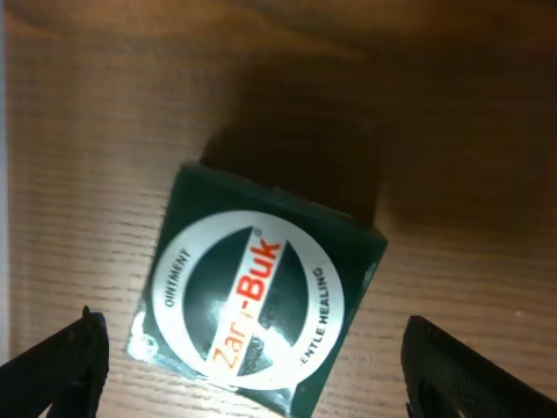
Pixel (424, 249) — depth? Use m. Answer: I'd estimate 0.129 meters.
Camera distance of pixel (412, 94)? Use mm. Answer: Somewhere near 120 millimeters.
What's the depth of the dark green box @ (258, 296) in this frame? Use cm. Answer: Depth: 10.1 centimeters.
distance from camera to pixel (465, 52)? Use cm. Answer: About 11.7 centimeters.
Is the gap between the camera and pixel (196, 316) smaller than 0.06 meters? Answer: no
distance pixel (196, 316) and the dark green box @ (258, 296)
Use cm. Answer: Roughly 1.8 centimeters in a straight line.
